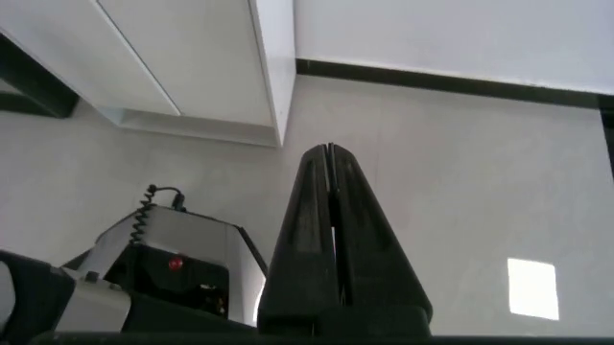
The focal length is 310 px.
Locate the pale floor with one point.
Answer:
(460, 172)

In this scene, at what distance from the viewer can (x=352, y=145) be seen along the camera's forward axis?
90.1 centimetres

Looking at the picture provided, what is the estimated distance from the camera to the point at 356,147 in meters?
0.898
